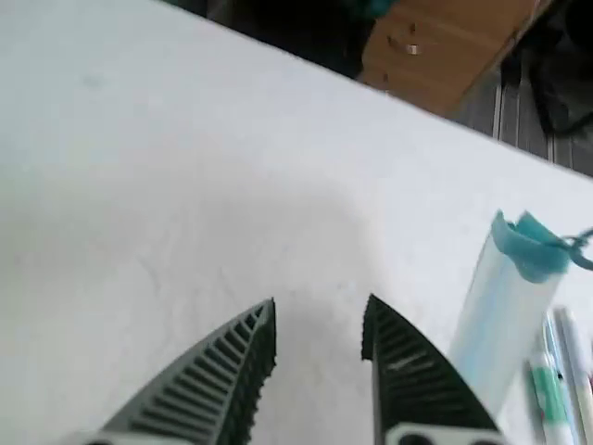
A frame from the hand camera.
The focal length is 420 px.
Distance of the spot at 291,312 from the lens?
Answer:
32.6 cm
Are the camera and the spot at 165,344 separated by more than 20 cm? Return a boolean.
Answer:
true
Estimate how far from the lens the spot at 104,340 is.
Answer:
29.3 cm
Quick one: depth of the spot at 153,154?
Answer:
33.7 cm
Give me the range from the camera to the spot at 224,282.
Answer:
32.2 cm
